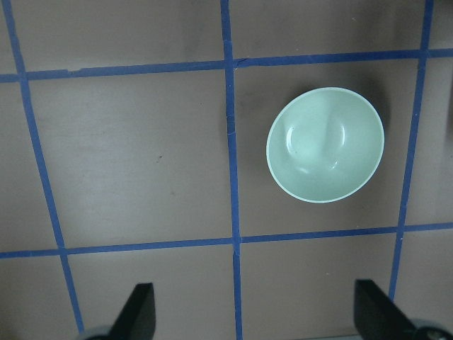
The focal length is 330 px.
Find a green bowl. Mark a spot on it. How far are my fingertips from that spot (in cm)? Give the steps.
Where the fingertips would meet: at (252, 288), depth ≈ 16.0 cm
Green bowl: at (324, 148), depth ≈ 42.2 cm
Ahead = object depth − fingertip depth = 42.2 − 16.0 = 26.2 cm
Right of the fingertips ≈ 11.2 cm
Down from the fingertips ≈ -8.5 cm
Straight-line distance = √(ahead² + right² + down²) = √(26.2² + 11.2² + (-8.5)²) = 29.7 cm
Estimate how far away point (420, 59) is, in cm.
39.8
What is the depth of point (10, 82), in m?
0.388
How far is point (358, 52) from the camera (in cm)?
39.4
